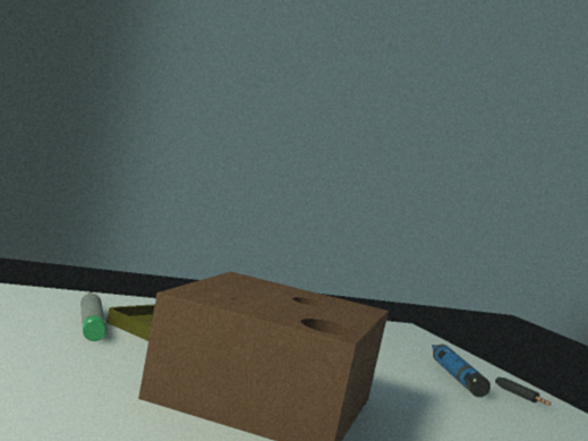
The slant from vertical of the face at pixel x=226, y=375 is 0 degrees.
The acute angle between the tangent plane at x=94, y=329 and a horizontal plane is 90 degrees.
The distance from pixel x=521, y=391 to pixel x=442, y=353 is 7.7 centimetres.
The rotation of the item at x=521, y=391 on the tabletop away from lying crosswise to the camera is 54 degrees.
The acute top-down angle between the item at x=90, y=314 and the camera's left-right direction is 74 degrees.
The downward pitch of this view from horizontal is 5 degrees.
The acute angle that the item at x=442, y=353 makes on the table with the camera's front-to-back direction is 9 degrees.
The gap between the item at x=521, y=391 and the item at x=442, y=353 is 2.4 centimetres.
